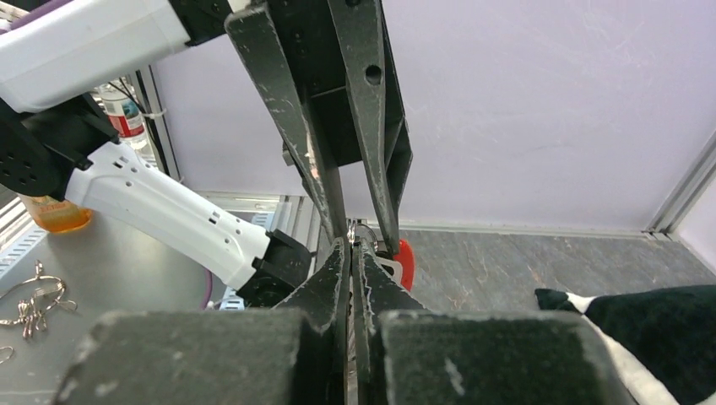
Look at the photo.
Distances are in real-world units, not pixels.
Query: Estimate the distance that separates the spot at x=366, y=56 and the spot at x=586, y=293.
Result: 60.1 centimetres
Query: What's the depth of the spot at x=586, y=293 in this frame?
Result: 58.7 centimetres
Query: Need to know how much deeper the spot at x=362, y=201 is than the spot at x=366, y=56.
Result: 58.2 centimetres
Query: Does the camera see the spot at x=509, y=90 from a shorter distance than the spot at x=230, y=197?
Result: yes
Query: please estimate depth for the spot at x=513, y=18
Result: 54.9 centimetres
Query: Give me the range from the camera to the spot at x=176, y=59.
Result: 59.2 centimetres
